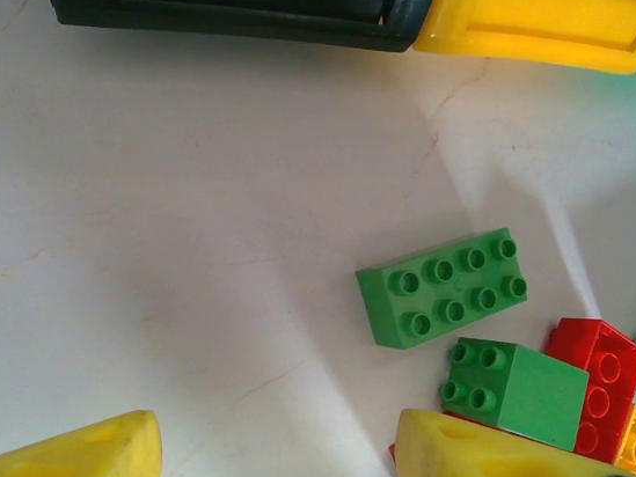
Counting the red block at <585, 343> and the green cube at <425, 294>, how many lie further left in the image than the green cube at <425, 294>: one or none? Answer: None
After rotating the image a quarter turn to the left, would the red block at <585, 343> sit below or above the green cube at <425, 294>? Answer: Above
